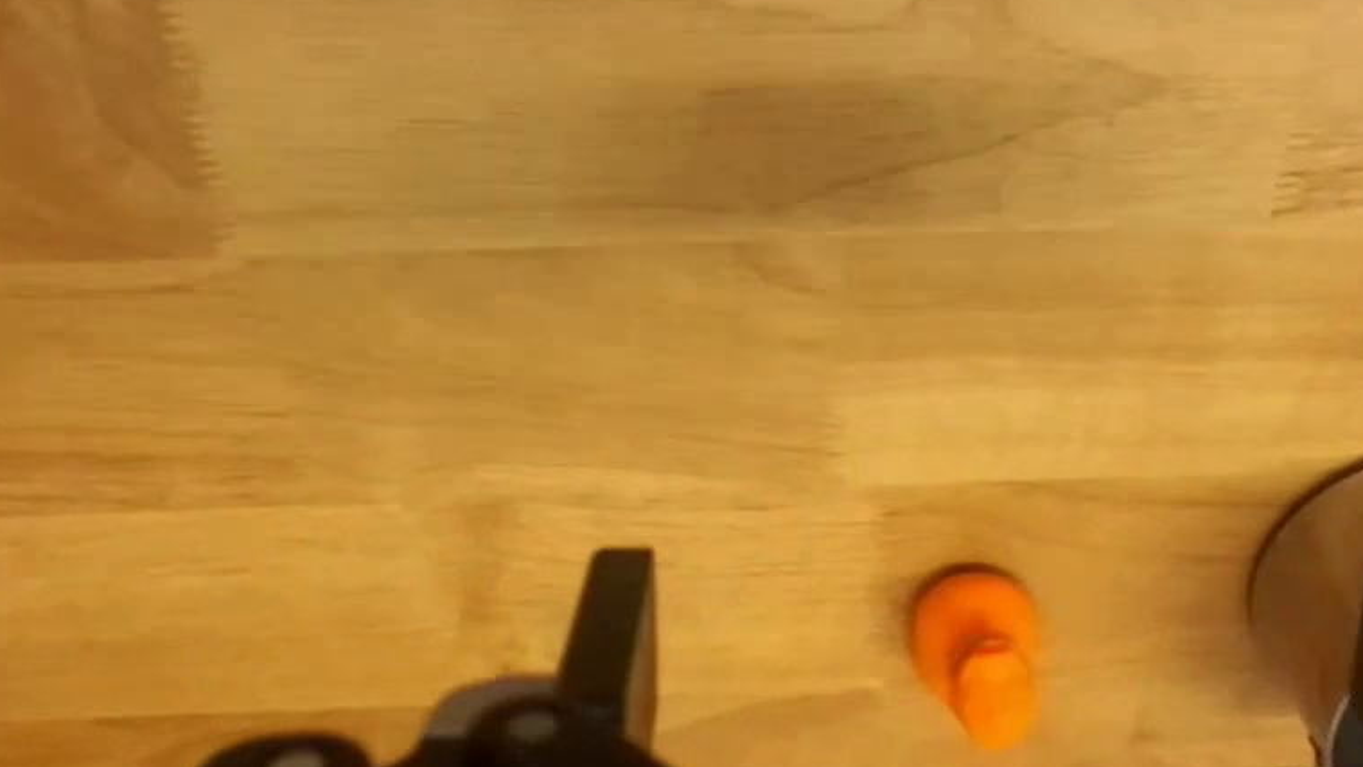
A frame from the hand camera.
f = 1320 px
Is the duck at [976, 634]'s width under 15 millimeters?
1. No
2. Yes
1
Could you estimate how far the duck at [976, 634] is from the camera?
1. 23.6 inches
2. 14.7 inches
2
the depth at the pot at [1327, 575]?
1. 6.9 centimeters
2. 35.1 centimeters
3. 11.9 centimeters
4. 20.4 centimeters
2
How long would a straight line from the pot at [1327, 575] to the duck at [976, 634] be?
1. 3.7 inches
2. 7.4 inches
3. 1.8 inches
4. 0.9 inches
1
